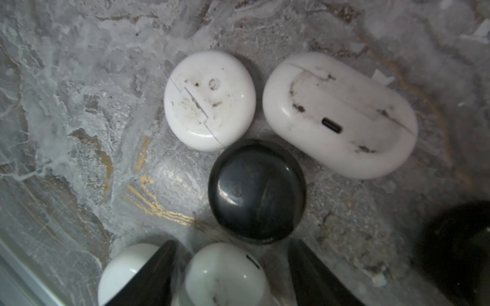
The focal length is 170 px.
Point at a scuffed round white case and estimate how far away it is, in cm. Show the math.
Location: (209, 101)
Endpoints: (164, 111), (254, 89)
Span in the image = √((254 - 164)² + (111 - 89)²) = 93 px
Actual span ≈ 4.8 cm
Depth = focal length · actual span / span in the image = 170 · 4.8 / 93 = 8.8 cm
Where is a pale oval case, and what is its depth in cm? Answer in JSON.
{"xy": [340, 113], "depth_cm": 7.0}
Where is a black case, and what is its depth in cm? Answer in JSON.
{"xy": [257, 190], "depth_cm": 8.0}
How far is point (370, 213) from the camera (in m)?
0.089
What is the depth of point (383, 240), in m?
0.088
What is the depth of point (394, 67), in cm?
8.7
